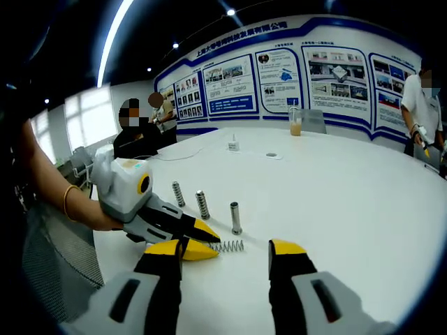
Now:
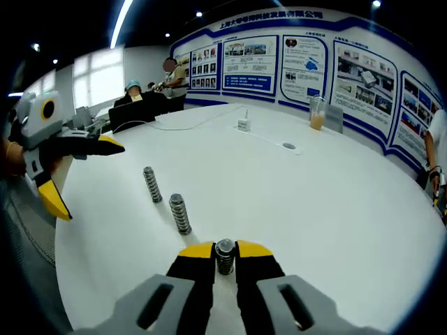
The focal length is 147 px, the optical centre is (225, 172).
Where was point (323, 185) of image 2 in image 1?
[299, 175]
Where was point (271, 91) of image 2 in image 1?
[254, 109]
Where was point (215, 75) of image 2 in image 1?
[200, 103]
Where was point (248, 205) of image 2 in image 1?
[244, 196]
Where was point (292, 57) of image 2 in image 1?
[267, 72]
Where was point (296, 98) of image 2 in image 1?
[278, 110]
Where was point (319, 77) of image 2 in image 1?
[295, 85]
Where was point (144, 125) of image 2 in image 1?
[151, 159]
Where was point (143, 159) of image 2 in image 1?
[161, 183]
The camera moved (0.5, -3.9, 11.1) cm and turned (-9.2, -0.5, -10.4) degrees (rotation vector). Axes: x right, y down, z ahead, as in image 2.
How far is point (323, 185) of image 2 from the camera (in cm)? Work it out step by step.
Match in image 1: (299, 175)
Lens distortion: too large to triangulate
Depth ≈ 25.2 cm
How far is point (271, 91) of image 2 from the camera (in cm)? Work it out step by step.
Match in image 1: (254, 109)
Lens distortion: too large to triangulate
Depth ≈ 197.6 cm
